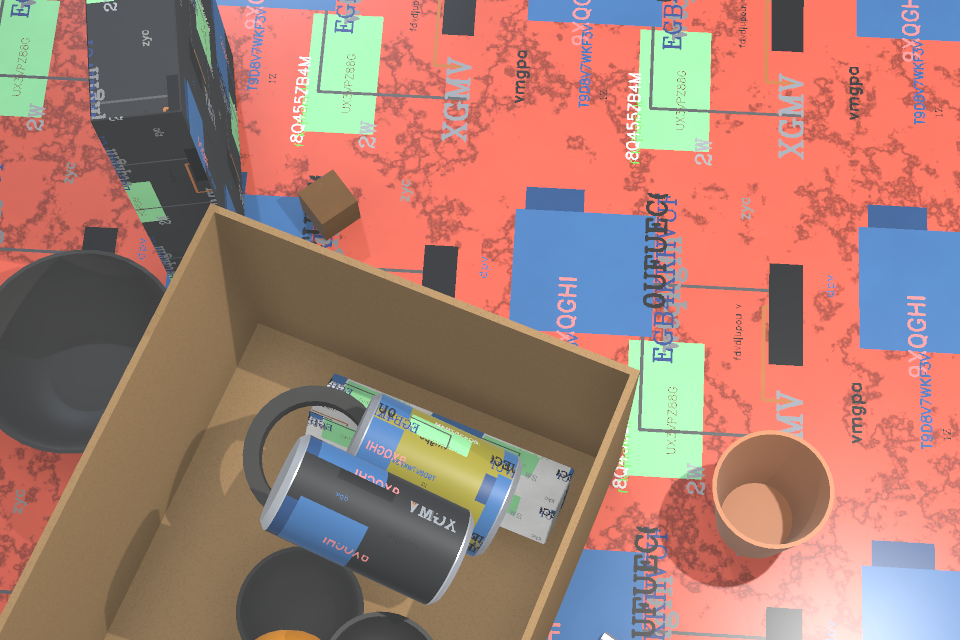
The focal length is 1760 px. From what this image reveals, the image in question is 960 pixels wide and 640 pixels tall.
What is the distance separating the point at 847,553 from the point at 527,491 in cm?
24.3

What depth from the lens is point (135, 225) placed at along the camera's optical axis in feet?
4.53

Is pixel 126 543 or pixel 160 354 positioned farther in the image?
pixel 126 543

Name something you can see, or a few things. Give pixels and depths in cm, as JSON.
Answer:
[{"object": "block", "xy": [329, 204], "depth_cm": 134.8}, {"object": "cup", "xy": [771, 493], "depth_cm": 129.7}]

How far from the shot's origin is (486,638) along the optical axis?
1.26 meters

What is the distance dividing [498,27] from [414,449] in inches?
17.31

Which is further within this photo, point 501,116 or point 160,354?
point 501,116

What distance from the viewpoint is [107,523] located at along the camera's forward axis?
3.853ft

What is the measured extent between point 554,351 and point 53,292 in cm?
43.0

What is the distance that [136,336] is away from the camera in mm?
1343

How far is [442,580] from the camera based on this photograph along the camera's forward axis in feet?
3.57

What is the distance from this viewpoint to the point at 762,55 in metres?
1.42

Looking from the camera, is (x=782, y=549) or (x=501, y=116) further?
(x=501, y=116)

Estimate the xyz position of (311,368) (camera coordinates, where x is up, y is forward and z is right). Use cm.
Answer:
(-3.7, 133.5, -12.8)

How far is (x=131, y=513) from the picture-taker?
1.22m

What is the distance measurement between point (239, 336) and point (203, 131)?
0.20 m

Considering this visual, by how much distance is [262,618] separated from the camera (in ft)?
4.15

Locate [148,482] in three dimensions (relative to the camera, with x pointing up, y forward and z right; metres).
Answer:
(-0.114, 1.229, -0.232)
